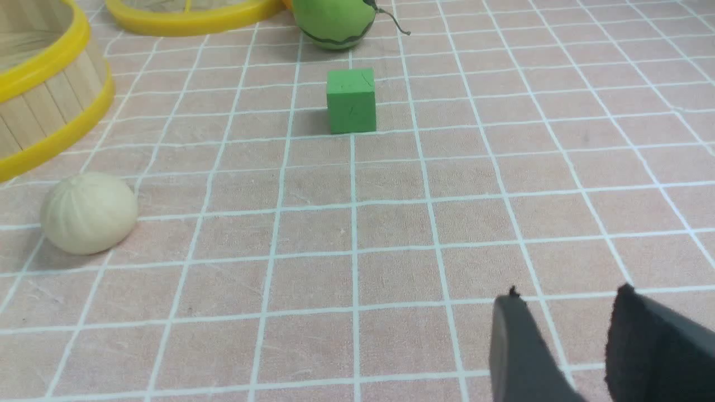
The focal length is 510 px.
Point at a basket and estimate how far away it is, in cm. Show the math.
Pixel: (149, 17)
Edge pixels: (115, 18), (268, 18)
Apparent size = 268 − 115 = 153 px
Physical size ≈ 15.9 cm
Distance = focal length × physical size ÷ apparent size = 510 × 15.9 ÷ 153 = 53.0 cm
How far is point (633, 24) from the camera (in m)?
0.480
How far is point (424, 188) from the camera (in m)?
0.331
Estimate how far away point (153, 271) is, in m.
0.293
